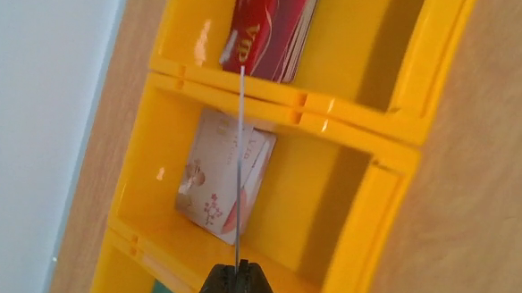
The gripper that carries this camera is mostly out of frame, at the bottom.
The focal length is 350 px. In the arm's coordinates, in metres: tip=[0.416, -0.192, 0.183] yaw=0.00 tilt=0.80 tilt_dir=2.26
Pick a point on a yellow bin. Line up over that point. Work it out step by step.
Yellow bin: pixel (394, 7)
Going straight down, the gripper lands at: (358, 244)
Gap right in the picture: about 0.021 m
Gap up in the picture: about 0.153 m
Picture right, in the arm's axes = (cos(yaw), sin(yaw)) = (cos(0.00), sin(0.00)) = (1.000, 0.000)
Picture up, in the arm's axes = (-sin(yaw), cos(yaw)) = (0.000, 1.000)
Move = gap right * picture right + gap up * picture up = 0.021 * (1.000, 0.000) + 0.153 * (0.000, 1.000) = (0.021, 0.153) m
Target = tip + move = (0.416, -0.192) + (0.021, 0.153) = (0.437, -0.039) m
Length of the move = sqrt(0.021^2 + 0.153^2) = 0.154 m
Lined up before moving (within 0.02 m)? 0.154 >= 0.02, so no
